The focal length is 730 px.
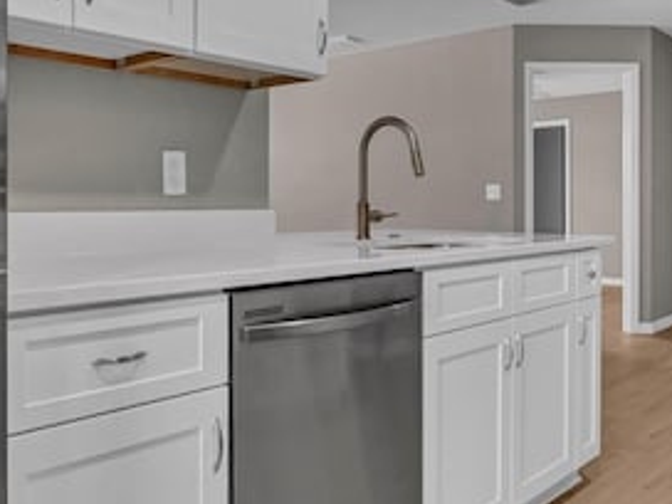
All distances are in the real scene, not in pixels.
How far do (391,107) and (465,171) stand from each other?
37.2 inches

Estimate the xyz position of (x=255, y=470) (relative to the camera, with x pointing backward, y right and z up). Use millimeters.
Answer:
(-1384, -151, -402)

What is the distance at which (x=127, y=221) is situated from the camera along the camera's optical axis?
185 centimetres

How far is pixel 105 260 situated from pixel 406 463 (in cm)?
83

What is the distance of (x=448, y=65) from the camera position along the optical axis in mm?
5788

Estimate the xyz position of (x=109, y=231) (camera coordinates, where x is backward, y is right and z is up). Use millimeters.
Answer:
(-1809, -566, 56)

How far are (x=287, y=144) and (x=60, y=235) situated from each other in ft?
17.6

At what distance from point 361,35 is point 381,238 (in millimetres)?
3452

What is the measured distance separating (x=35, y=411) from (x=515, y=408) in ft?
4.70

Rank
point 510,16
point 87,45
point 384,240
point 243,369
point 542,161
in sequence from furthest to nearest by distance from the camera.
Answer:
point 542,161
point 510,16
point 384,240
point 87,45
point 243,369

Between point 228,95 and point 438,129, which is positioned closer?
point 228,95

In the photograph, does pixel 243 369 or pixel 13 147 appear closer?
pixel 243 369

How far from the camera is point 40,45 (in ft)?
5.25

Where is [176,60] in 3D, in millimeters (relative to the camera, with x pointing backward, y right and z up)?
(-1759, -394, 474)

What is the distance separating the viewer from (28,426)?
1.05m

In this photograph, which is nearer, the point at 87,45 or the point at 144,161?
the point at 87,45

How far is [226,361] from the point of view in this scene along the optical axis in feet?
4.34

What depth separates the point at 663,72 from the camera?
18.7ft

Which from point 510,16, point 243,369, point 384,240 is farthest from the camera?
point 510,16

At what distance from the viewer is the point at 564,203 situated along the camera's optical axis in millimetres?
8418

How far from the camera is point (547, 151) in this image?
850 cm

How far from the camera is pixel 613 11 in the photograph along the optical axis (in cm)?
505

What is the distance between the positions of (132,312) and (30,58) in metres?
0.88
